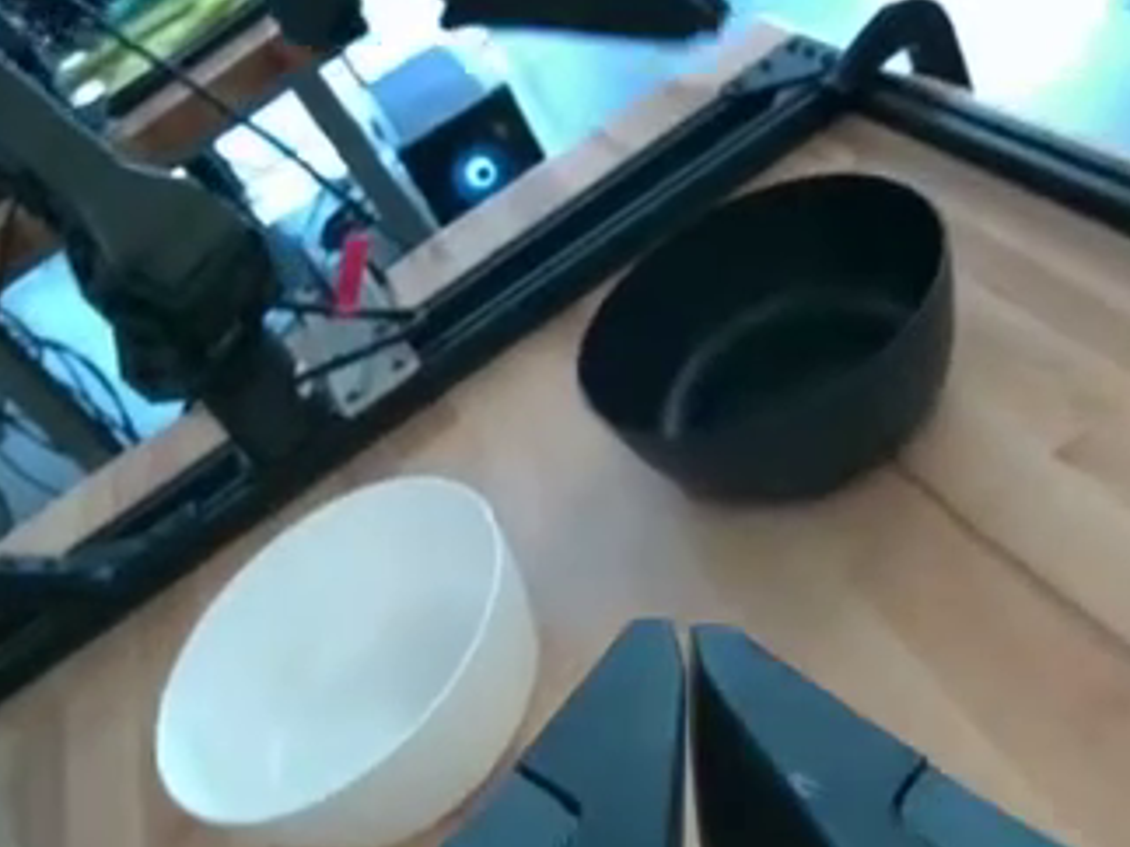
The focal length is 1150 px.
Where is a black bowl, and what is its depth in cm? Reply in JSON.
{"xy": [771, 334], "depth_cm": 53.1}
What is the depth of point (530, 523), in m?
0.524
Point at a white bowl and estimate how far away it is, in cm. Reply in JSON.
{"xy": [351, 677], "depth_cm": 49.5}
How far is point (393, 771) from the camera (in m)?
0.382
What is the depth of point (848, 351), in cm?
49.9
